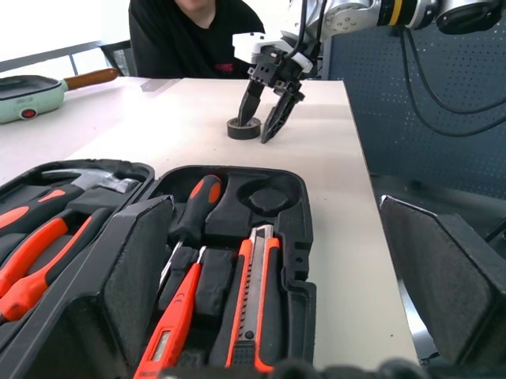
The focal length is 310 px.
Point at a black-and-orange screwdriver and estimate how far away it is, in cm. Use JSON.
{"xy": [164, 349], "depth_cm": 15.9}
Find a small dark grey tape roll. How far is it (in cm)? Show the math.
Pixel: (248, 132)
Endpoints: (227, 128), (260, 128)
Apparent size = 260 − 227 = 33 px
Real size ≈ 4.8 cm
Distance = focal length × real size ÷ apparent size = 310 × 4.8 ÷ 33 = 45.1 cm
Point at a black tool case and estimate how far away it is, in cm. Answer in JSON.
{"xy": [90, 327], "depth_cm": 6.0}
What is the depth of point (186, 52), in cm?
84.1
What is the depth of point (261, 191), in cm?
29.4
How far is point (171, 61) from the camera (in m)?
0.872
